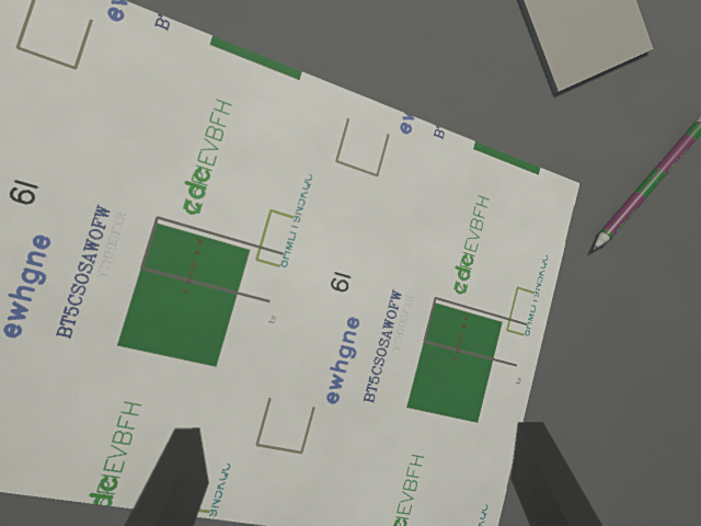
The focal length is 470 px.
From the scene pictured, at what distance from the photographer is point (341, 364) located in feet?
0.746

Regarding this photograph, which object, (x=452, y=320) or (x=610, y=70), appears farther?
(x=610, y=70)

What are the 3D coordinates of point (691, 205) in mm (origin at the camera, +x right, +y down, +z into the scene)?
(212, -36, 290)

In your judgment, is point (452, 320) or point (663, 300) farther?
point (663, 300)

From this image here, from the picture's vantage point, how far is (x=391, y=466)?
0.770ft

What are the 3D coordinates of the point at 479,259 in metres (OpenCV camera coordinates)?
(0.069, -0.002, 0.248)

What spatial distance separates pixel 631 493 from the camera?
277 millimetres

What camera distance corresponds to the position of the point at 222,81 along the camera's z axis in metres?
0.212

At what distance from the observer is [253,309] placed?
21.6 cm

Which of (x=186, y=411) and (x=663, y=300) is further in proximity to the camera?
(x=663, y=300)

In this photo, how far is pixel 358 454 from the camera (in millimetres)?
230

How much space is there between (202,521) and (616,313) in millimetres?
247

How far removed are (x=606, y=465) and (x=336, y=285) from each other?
0.194 metres

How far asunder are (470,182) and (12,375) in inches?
8.92

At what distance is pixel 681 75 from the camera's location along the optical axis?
28.8 centimetres

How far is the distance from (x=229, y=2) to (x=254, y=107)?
0.048 metres

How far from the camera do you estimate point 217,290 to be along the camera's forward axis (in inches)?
8.32
